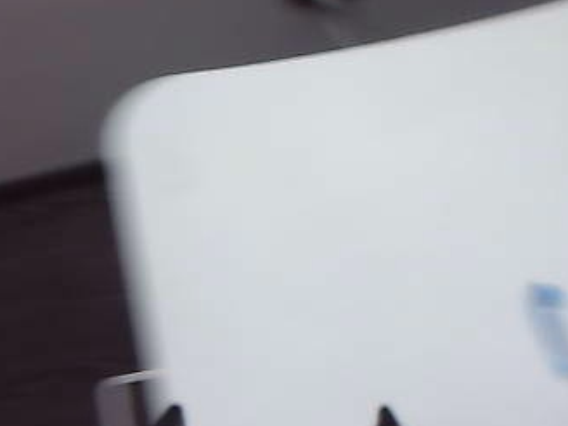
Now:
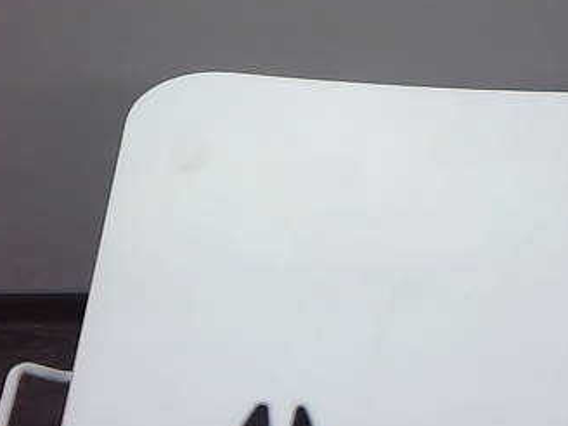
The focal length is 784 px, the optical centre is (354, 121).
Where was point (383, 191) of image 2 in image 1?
[342, 178]
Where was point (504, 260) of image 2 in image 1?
[446, 224]
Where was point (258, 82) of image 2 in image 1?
[215, 83]
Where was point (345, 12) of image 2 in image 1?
out of view
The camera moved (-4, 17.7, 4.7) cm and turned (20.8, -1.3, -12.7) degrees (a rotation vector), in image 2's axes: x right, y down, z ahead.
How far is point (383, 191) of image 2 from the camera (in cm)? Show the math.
In image 1: (342, 178)
Lens distortion: small
Without the rotation = (342, 178) rotated by (-20.8, 1.3, 12.7) degrees = (312, 481)
Disparity in y = 481 − 191 = 290 px
Pixels from centre = 481 − 121 = 360 px
Depth = (focal length × move down − pixels from centre × move ahead) ÷ disparity = (784 × 17.7 − 360 × 4.7) ÷ 290 = (13876.8 − 1692) ÷ 290 = 12184.8 ÷ 290 = 42.0 cm
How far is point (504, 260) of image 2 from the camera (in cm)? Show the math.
In image 1: (446, 224)
Lens distortion: small
Without the rotation = (446, 224) rotated by (-20.8, 1.3, 12.7) degrees = (415, 565)
Disparity in y = 565 − 260 = 305 px
Pixels from centre = 565 − 121 = 444 px
Depth = (focal length × move down − pixels from centre × move ahead) ÷ disparity = (784 × 17.7 − 444 × 4.7) ÷ 305 = (13876.8 − 2086.8) ÷ 305 = 11790 ÷ 305 = 38.7 cm
